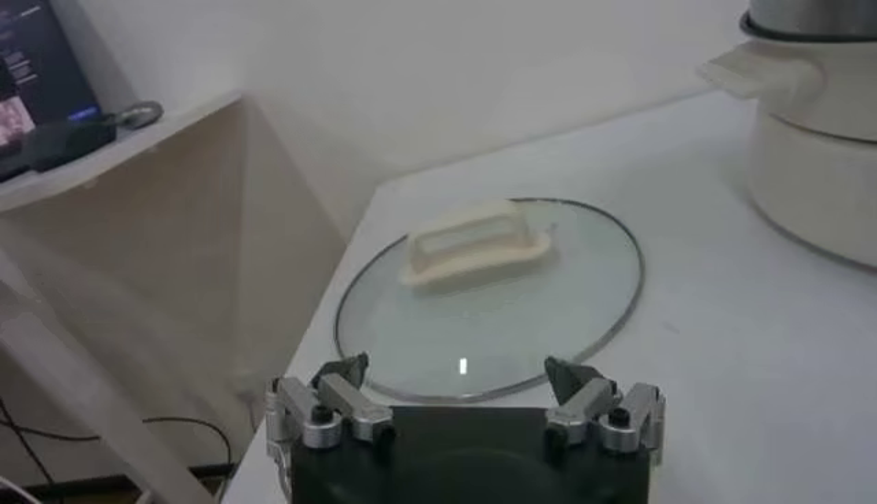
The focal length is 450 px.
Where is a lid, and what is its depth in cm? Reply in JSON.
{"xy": [458, 344], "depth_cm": 35.3}
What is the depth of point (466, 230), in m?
0.390
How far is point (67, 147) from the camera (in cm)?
47.5
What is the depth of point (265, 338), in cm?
97.7
